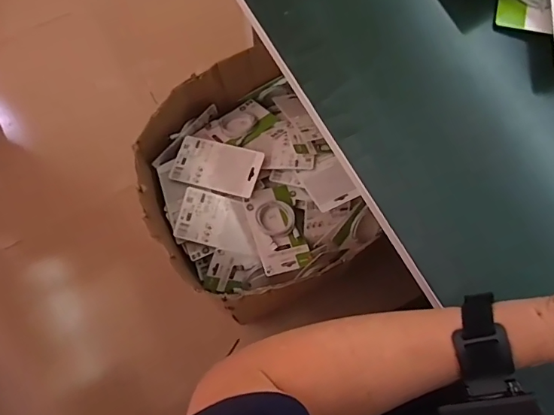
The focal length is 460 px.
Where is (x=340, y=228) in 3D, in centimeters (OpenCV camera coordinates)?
(13.3, 4.2, 92.4)

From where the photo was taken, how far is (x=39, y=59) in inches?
67.86

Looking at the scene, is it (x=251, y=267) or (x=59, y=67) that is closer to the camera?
(x=251, y=267)

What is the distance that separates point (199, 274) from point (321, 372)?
0.687 metres

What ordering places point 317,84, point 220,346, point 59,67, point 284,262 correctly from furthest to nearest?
point 59,67 → point 220,346 → point 284,262 → point 317,84

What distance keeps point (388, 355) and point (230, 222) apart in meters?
0.621

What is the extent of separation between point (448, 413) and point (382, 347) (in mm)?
69

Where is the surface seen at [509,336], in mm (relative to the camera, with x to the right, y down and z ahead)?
(156, 86, 294)

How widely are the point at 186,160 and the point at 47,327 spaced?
666 millimetres

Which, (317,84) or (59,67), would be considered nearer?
(317,84)

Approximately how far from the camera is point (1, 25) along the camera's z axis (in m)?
1.645

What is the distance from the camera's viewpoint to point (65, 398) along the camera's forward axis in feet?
3.854

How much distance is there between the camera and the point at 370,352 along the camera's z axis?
0.323 metres

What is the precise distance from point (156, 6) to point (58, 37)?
380mm

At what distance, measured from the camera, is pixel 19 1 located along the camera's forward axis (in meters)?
1.637

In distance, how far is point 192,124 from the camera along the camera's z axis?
959 mm

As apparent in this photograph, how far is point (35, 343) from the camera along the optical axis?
3.974 feet

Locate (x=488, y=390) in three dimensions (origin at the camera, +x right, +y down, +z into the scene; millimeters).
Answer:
(150, 129, 311)

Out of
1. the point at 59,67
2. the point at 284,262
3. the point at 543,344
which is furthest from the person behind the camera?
the point at 59,67

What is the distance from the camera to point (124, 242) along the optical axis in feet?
4.853

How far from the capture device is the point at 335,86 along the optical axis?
19.01 inches

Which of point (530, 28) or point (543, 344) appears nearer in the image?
point (543, 344)
